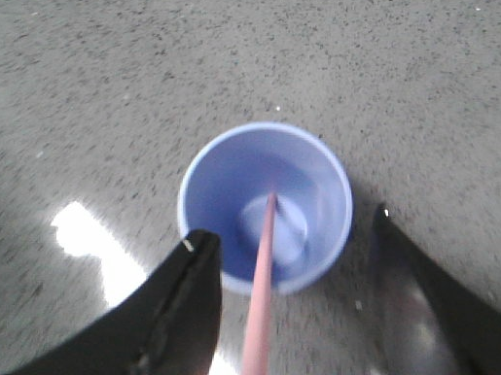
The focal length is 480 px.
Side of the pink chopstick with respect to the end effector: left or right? Left
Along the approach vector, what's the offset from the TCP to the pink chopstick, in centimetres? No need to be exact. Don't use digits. Three centimetres
